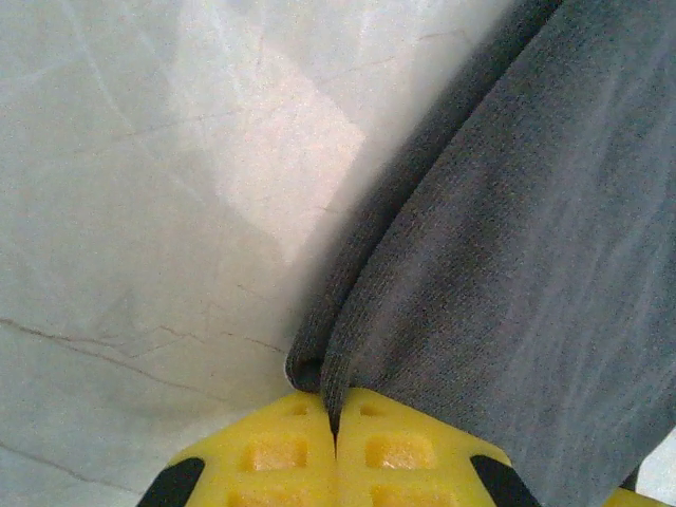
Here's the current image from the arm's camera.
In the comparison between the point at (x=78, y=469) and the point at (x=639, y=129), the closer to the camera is the point at (x=78, y=469).
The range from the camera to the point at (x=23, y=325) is 63 millimeters.
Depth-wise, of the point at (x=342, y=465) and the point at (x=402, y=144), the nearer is the point at (x=342, y=465).
